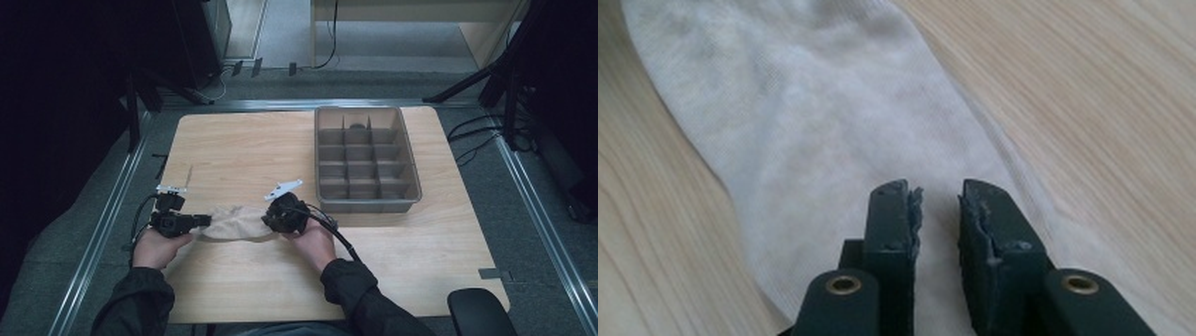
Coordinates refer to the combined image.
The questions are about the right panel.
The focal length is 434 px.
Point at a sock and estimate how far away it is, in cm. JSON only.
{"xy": [809, 106], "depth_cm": 14.6}
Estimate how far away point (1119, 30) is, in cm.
15.7
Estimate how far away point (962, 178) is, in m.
0.123
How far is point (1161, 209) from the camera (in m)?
0.126
